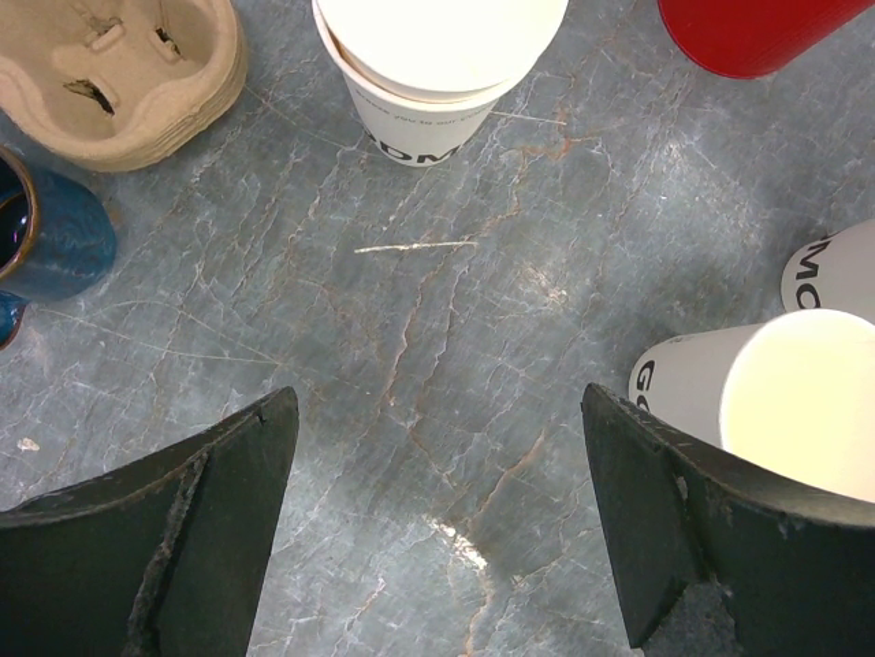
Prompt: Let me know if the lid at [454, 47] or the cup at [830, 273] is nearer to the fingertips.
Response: The lid — that one's closer.

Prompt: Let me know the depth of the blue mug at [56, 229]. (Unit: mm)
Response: The blue mug at [56, 229] sits about 221 millimeters away.

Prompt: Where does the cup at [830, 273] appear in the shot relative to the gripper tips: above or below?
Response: The cup at [830, 273] appears above the gripper tips in the shot.

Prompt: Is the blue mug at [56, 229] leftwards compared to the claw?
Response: yes

